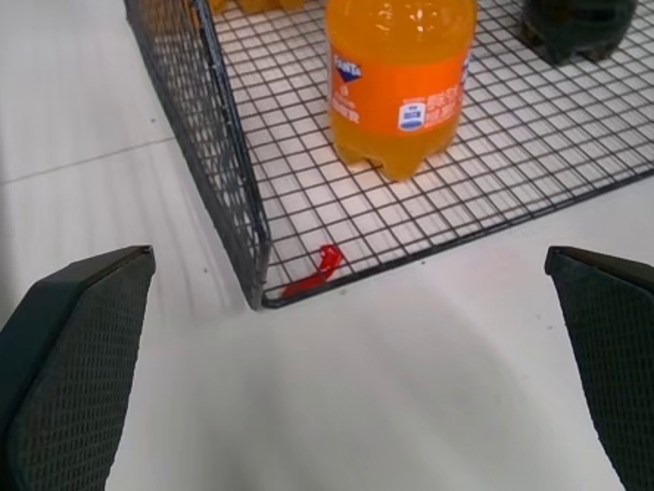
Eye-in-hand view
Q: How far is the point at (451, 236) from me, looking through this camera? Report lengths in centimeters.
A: Depth: 25.8 centimeters.
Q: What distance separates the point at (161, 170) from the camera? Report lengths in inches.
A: 11.1 inches from the camera.
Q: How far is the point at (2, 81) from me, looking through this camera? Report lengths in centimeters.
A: Maybe 32.9 centimeters.
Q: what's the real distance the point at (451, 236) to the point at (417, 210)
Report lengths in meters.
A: About 0.020 meters apart.
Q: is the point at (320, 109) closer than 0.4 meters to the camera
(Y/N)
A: Y
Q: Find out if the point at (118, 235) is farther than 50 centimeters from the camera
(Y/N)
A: N
